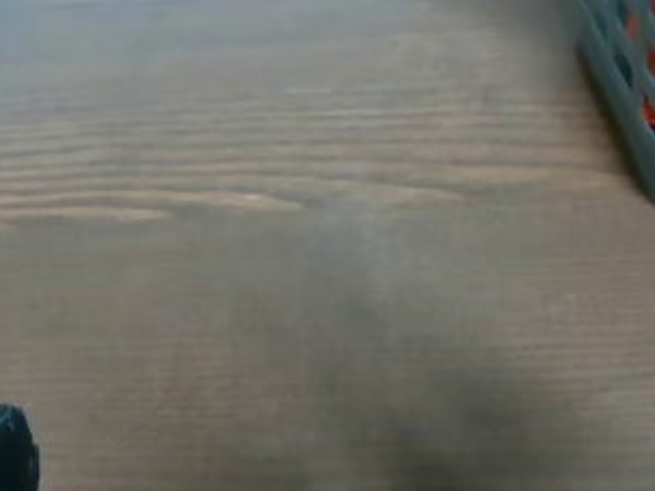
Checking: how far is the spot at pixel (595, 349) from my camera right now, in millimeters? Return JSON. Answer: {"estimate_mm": 259}
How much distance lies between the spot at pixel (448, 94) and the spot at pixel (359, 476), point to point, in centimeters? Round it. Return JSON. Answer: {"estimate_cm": 21}
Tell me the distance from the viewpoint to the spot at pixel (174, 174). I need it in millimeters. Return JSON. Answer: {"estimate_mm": 354}
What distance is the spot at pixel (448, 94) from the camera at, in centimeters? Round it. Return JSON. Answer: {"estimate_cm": 37}
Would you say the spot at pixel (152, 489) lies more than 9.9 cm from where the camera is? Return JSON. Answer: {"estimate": true}
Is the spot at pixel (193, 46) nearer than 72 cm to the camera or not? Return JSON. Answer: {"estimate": true}
